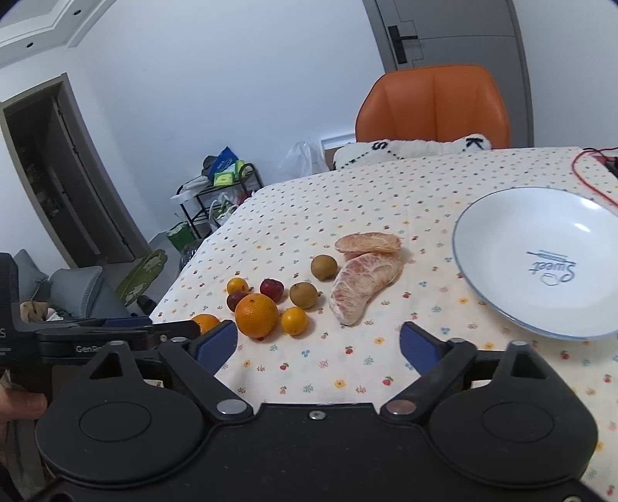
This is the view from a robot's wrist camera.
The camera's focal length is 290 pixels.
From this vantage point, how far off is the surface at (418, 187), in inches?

16.0 inches.

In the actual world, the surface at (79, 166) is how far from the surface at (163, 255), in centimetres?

125.8 centimetres.

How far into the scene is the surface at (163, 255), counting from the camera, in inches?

91.5 inches.

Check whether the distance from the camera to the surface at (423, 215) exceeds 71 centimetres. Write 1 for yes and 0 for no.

0

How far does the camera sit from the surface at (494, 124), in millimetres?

564 millimetres.

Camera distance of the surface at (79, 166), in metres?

1.921 metres.

